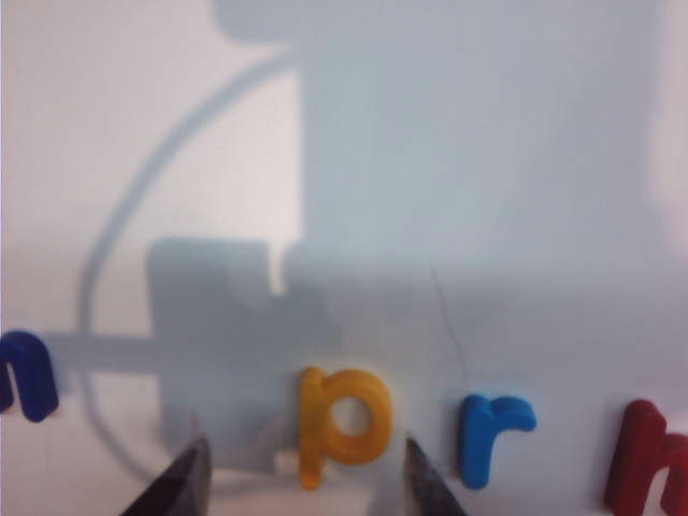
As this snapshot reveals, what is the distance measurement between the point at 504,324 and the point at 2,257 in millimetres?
122

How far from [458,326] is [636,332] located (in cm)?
4.0

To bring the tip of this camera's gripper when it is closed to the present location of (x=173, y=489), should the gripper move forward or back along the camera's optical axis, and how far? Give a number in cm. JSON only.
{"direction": "back", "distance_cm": 1.7}

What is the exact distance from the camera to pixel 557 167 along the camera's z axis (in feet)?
0.336

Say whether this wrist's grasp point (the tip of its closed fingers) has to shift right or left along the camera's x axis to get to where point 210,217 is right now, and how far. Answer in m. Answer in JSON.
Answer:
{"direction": "left", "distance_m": 0.023}

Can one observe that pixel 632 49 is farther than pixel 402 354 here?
No

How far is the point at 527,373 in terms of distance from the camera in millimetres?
117

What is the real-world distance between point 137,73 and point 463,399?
105 mm

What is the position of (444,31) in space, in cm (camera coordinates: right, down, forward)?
(1.9, -4.4, 9.7)

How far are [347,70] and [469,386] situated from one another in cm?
7.8

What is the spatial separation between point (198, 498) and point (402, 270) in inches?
2.40

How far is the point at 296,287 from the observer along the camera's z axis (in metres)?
0.116

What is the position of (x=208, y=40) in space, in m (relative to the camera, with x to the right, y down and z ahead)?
(-0.029, -0.045, 0.101)

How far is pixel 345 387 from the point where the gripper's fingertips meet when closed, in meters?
0.023

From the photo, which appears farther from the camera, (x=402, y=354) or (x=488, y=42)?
(x=402, y=354)

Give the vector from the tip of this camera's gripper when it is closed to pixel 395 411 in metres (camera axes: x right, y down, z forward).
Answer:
(0.020, 0.002, 0.027)

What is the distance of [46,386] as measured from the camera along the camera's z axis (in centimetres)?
12.7

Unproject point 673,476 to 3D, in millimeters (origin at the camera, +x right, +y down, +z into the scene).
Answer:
(79, 54, 119)

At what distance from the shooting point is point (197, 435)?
131 mm

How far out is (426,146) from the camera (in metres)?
0.104

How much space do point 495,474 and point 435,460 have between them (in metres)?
0.015

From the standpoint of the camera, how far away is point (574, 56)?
0.316ft

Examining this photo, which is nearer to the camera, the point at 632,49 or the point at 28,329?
the point at 632,49

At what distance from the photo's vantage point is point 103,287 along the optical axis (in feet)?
0.395

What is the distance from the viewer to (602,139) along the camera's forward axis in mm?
100
